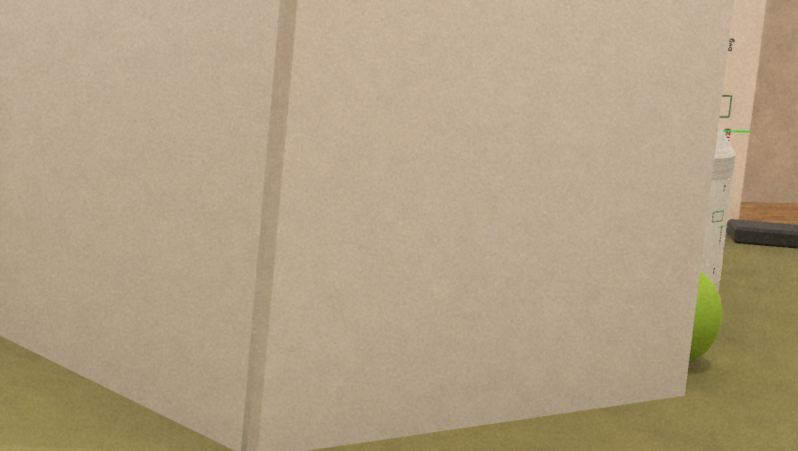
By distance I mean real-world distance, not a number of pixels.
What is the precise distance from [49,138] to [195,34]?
0.140m

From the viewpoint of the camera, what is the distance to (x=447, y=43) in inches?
45.87

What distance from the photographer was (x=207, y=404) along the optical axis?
46.03 inches

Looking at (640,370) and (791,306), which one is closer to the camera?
(640,370)

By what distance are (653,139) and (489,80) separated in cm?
12.1

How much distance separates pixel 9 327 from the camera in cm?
130.4

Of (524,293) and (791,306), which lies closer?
(524,293)

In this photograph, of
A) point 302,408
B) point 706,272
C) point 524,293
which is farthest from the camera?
point 706,272

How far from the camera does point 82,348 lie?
125.1 centimetres

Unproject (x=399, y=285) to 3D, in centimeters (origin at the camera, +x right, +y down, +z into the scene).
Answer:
(0.0, 2.8, 117.9)

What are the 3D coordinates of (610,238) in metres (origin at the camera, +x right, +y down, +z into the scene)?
(0.107, 0.006, 1.264)

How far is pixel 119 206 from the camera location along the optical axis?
3.992 ft

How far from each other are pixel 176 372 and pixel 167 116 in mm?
122

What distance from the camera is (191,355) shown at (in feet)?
3.862

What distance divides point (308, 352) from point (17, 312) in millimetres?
213

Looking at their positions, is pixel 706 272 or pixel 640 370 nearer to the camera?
pixel 640 370

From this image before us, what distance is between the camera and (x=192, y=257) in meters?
1.172

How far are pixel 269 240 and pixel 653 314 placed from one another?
0.257 metres

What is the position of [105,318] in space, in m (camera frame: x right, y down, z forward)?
(-0.145, 0.046, 1.232)

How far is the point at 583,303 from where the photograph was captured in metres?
1.262

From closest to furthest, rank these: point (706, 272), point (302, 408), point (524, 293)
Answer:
point (302, 408)
point (524, 293)
point (706, 272)

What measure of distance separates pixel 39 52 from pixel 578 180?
28.0 centimetres

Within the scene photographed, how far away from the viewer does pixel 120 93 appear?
1210 millimetres
